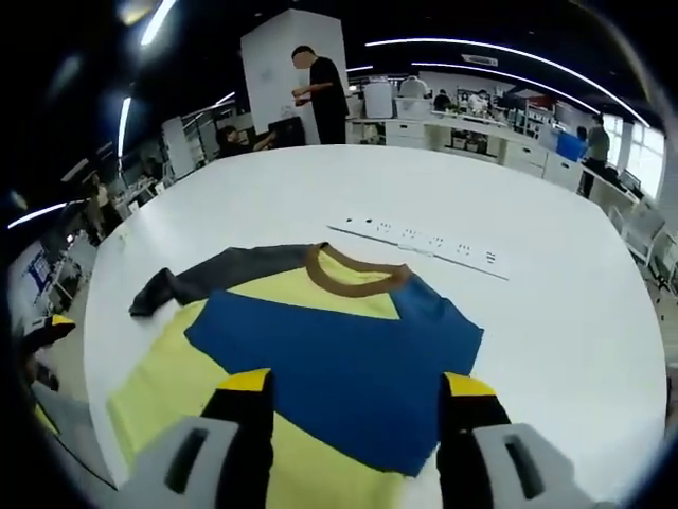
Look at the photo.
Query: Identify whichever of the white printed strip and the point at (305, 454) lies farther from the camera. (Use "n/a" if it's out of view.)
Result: the white printed strip
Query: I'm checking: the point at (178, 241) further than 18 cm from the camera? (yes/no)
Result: yes
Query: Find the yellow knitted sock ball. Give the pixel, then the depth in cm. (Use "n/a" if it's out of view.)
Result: n/a
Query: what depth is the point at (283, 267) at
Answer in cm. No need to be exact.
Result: approx. 30 cm
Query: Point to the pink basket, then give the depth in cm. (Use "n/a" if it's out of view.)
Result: n/a
